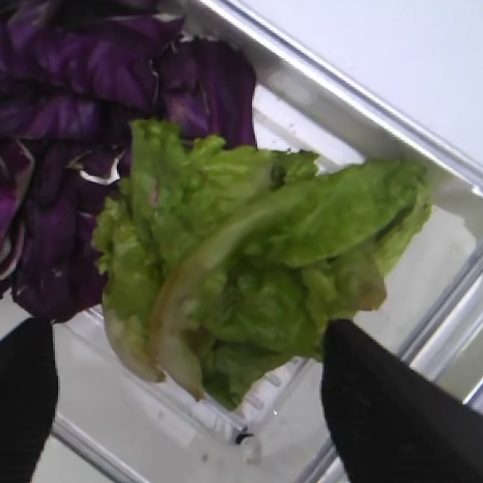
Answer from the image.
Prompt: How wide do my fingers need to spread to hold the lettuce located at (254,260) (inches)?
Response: 3.9 inches

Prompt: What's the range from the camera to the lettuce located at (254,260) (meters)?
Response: 0.166 meters

